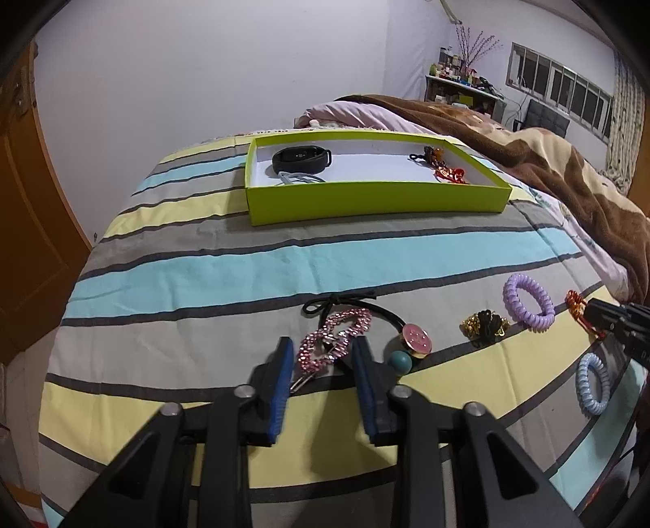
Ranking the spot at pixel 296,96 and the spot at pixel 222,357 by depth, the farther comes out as the spot at pixel 296,96.
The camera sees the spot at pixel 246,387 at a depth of 7.9 centimeters.
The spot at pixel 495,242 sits 19.2 centimeters from the camera.
